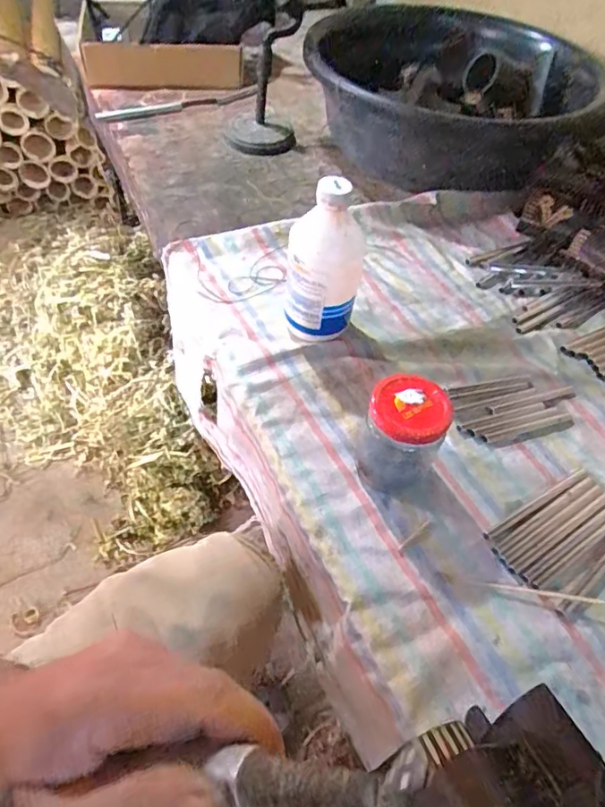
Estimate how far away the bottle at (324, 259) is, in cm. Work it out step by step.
Endpoints: (331, 175), (320, 341)
True size ≈ 16.5 cm
Size in the image = √((331 - 320)² + (341 - 175)²) = 166 px
Focal length ≈ 540 px
Distance from the camera = focal length · true size / size in the image = 540 · 16.5 / 166 = 53.7 cm
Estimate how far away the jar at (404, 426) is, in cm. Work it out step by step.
Endpoints: (426, 379), (374, 489)
True size ≈ 10.4 cm
Size in the image = √((426 - 374)² + (489 - 379)²) = 122 px
Distance from the camera = focal length · true size / size in the image = 540 · 10.4 / 122 = 46.0 cm
